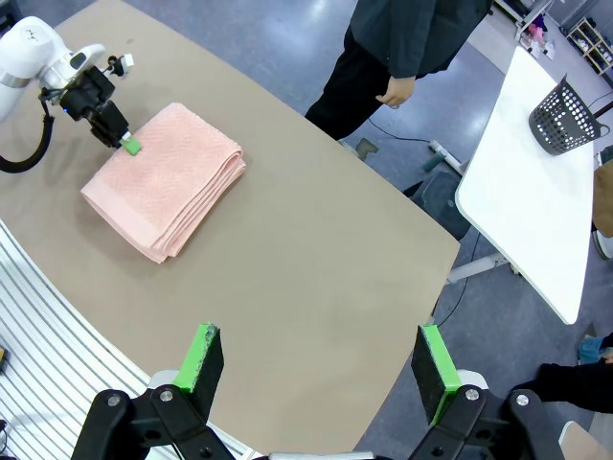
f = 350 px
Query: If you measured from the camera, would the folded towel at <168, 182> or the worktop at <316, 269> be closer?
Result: folded towel
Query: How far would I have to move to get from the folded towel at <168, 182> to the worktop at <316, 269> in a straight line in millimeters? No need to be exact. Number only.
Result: 308
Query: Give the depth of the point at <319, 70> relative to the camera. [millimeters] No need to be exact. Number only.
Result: 1968
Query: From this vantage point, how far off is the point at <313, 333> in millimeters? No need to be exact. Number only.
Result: 598
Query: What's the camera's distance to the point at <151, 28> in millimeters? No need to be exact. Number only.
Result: 710
